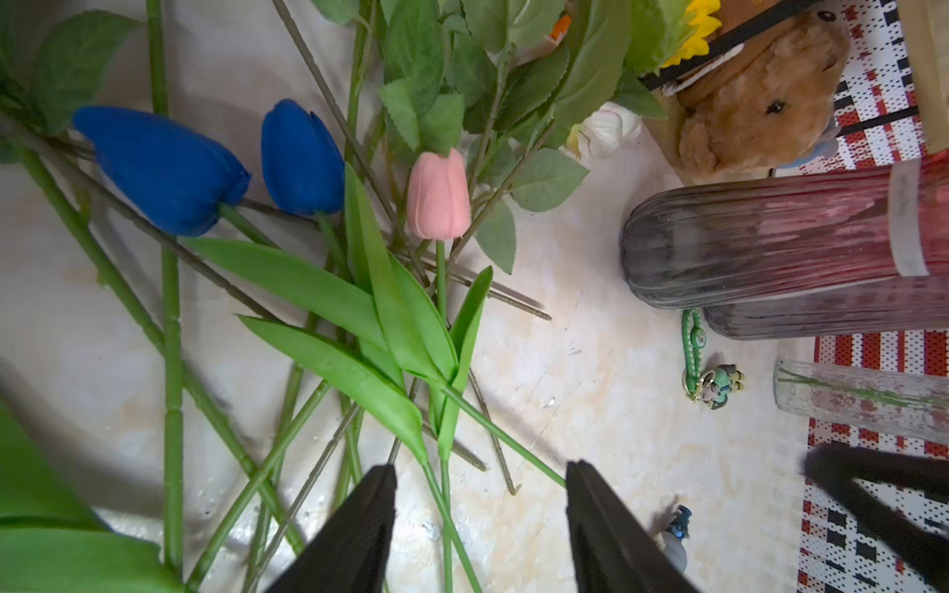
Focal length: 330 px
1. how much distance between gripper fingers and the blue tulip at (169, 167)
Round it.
~14 centimeters
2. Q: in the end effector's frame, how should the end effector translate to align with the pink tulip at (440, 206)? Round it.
left 2 centimeters and up 5 centimeters
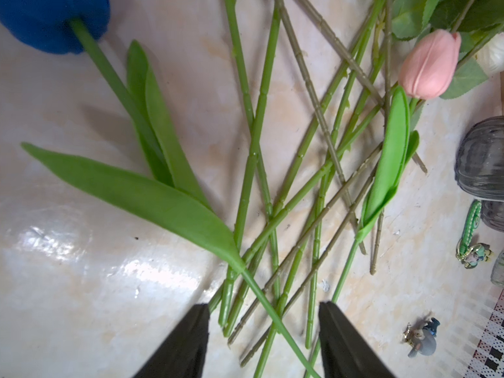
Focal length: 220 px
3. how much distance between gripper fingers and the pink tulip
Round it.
~18 centimeters
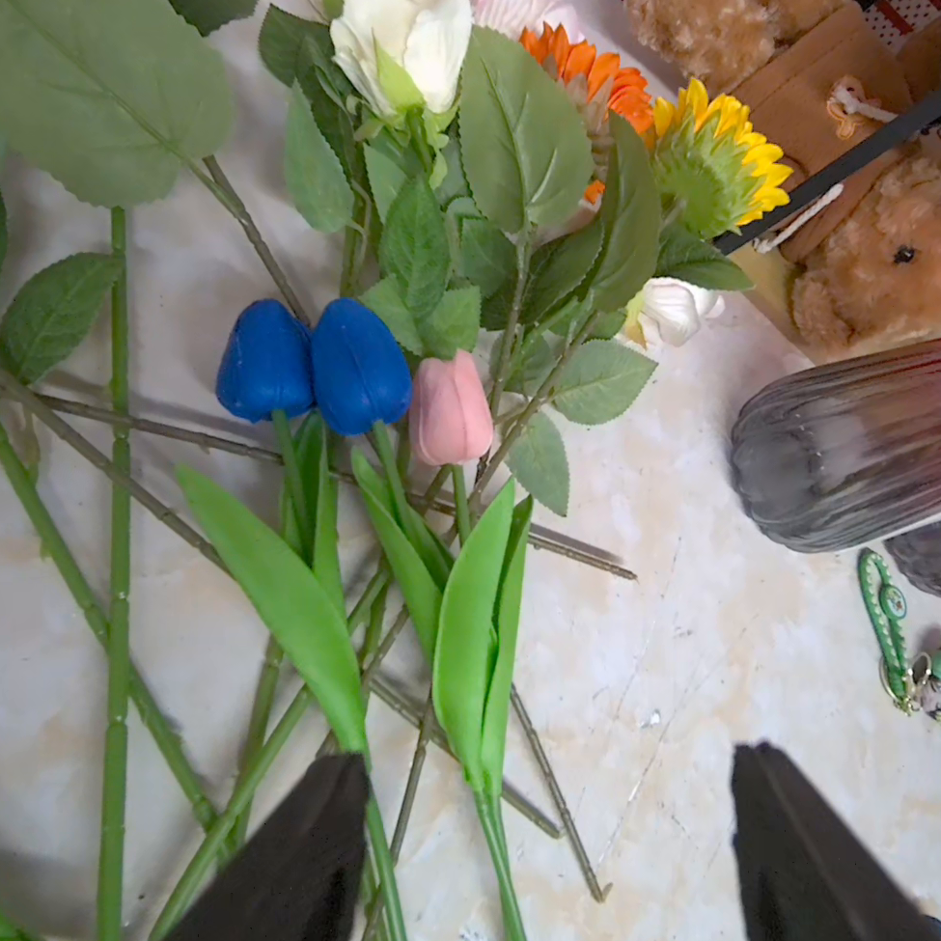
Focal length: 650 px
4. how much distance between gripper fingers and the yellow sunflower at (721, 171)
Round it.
~32 centimeters
